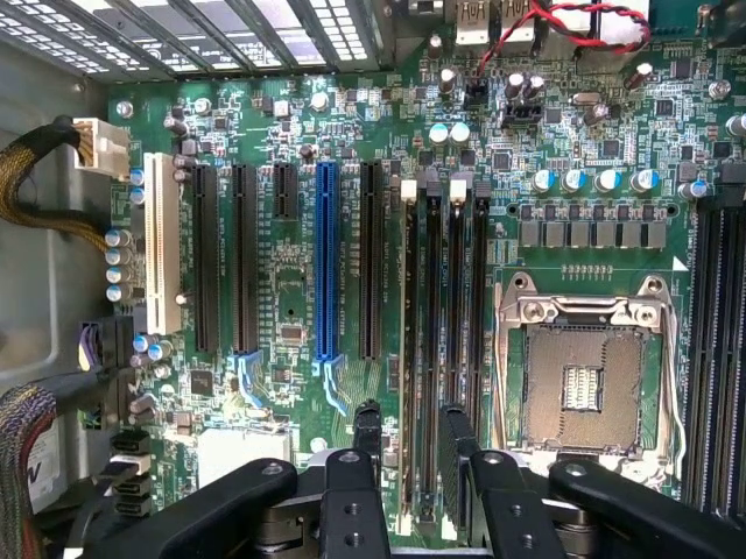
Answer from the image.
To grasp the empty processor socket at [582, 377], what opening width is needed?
Roughly 0.048 m.
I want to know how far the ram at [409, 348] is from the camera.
Roughly 0.210 m.
